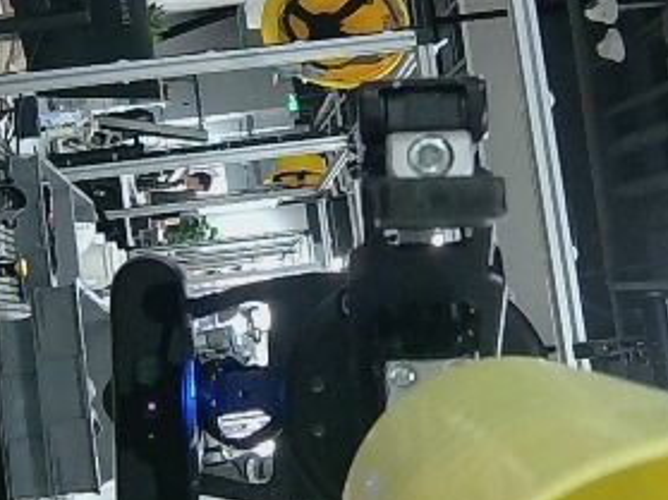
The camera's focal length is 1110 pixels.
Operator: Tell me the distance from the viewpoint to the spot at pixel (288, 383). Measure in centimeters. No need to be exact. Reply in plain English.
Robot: Somewhere near 30 centimetres.
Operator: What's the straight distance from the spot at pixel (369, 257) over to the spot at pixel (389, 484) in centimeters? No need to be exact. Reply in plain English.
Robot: My estimate is 9 centimetres.
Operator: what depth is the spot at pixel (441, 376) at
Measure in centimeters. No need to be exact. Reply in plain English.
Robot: About 19 centimetres from the camera.
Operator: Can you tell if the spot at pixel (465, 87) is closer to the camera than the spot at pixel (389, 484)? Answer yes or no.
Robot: no
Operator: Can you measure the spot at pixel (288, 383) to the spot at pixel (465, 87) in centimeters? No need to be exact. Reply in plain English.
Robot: Estimated: 10 centimetres.
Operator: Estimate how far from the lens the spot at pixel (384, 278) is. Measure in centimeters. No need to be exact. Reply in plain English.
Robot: It's roughly 24 centimetres from the lens.
